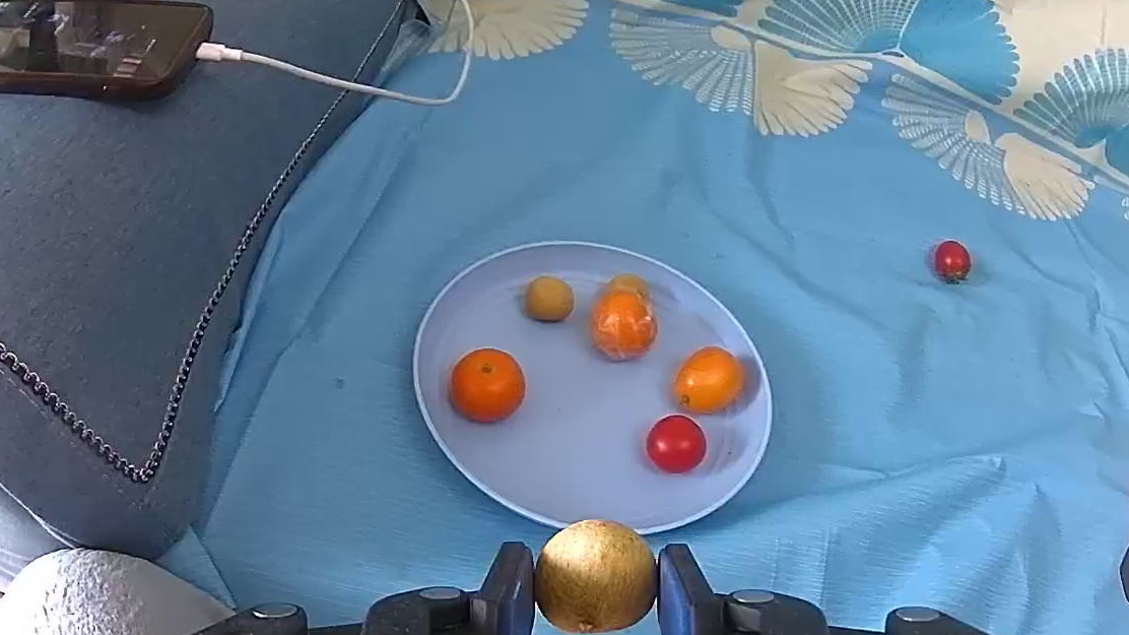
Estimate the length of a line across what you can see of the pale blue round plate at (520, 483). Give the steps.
True size ≈ 19.3 cm
Edge pixels: (412, 374), (771, 399)
Size in pixels = √((771 - 412)² + (399 - 374)²) = 360 px
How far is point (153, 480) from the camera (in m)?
0.29
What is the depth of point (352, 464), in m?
0.36
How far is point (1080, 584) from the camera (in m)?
0.39
